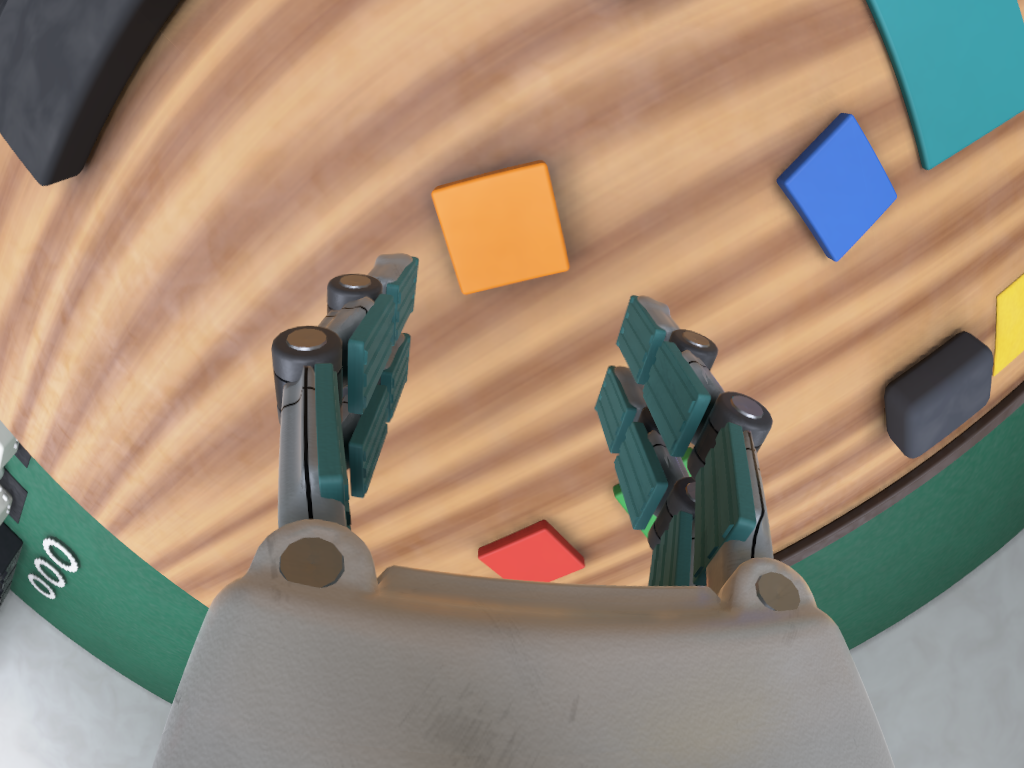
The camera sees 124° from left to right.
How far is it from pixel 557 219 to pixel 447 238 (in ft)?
0.218

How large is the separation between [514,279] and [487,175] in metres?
0.067

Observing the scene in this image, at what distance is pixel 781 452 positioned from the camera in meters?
0.400

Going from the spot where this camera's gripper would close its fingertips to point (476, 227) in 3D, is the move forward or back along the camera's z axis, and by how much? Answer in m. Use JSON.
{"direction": "forward", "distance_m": 0.122}

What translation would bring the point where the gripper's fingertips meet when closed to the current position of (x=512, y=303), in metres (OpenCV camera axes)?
(-0.001, -0.048, 0.170)

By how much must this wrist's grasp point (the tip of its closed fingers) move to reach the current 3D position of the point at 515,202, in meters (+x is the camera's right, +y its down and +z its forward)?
(0.001, -0.099, 0.114)

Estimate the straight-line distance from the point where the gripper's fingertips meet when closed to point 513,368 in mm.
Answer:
197

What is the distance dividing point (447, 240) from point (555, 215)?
6.6cm

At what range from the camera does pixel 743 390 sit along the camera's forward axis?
0.361 meters

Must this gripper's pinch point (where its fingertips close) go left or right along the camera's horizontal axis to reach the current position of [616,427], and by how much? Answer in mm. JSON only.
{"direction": "right", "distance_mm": 33}

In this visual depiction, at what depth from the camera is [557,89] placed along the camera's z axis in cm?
24.3

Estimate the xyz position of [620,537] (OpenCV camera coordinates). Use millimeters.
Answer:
(110, 155, 454)

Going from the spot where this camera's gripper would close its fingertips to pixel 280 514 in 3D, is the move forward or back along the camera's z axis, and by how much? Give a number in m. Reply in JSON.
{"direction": "back", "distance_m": 0.088}

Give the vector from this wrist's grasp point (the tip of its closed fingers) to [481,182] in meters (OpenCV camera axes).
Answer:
(-0.019, -0.109, 0.107)

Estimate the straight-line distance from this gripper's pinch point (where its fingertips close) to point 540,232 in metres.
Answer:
0.150

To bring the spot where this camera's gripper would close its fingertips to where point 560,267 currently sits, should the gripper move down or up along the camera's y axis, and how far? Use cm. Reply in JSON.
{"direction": "up", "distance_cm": 6.5}

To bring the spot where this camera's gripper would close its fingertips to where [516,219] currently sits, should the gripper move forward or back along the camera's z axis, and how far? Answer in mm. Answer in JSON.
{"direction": "forward", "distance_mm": 119}

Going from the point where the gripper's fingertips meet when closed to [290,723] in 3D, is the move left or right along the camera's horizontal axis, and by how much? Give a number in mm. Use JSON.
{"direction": "left", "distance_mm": 21}

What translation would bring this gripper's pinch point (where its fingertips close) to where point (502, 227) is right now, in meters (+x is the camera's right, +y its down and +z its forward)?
(-0.007, -0.086, 0.122)

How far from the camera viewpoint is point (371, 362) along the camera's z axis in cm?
10.4
